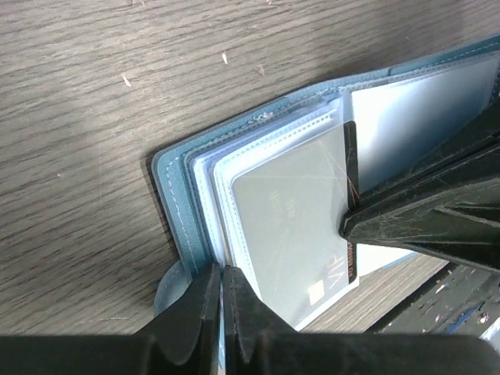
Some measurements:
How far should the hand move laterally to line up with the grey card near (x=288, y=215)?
Right 0.026 m
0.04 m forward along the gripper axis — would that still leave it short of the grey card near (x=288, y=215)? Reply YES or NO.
NO
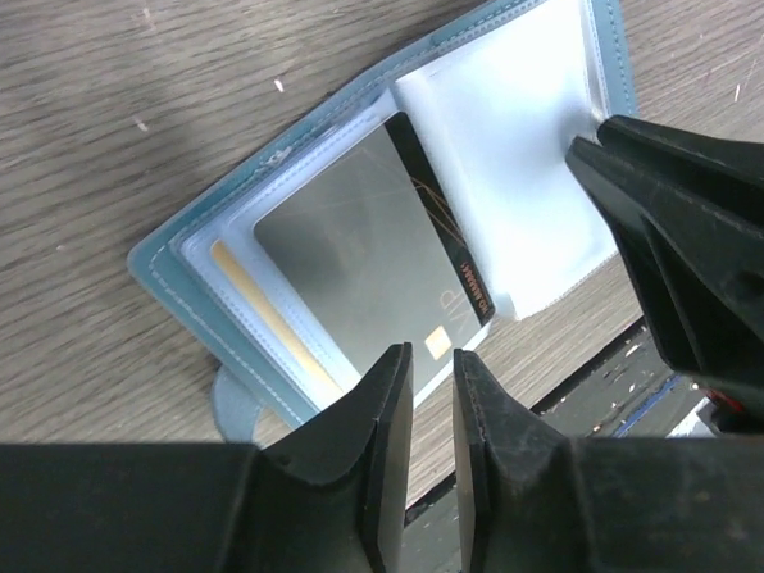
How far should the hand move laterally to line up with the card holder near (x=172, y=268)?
Left 0.062 m
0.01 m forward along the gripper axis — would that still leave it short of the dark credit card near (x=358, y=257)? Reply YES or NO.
YES
